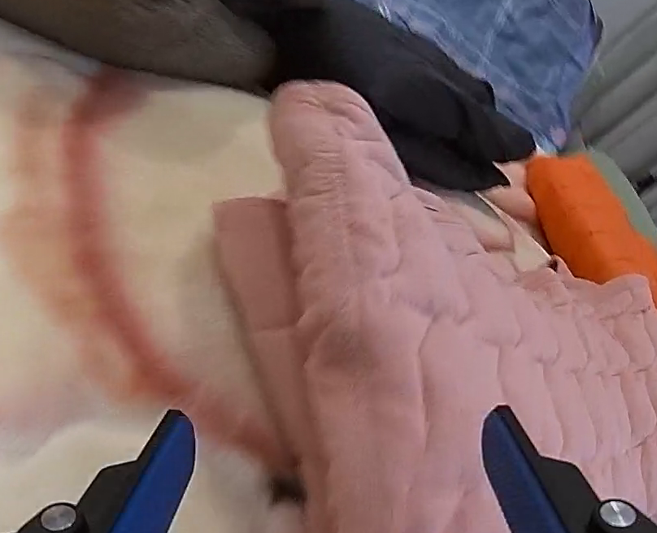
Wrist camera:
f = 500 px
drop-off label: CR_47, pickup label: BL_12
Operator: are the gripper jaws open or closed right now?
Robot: Open
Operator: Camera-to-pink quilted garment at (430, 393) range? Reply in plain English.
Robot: It's 16 cm away.
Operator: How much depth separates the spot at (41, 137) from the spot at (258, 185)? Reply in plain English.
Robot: It's 8 cm farther away.
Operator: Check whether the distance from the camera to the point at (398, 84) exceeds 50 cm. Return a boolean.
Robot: False
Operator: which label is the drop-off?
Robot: The drop-off label is CR_47.
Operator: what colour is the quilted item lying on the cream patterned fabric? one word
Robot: Pink
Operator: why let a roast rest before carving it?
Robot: Resting lets the juices settle so less runs out when you cut it.
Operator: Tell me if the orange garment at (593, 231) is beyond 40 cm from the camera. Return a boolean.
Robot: True
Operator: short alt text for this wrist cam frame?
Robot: Gripper above a pile of fabric items
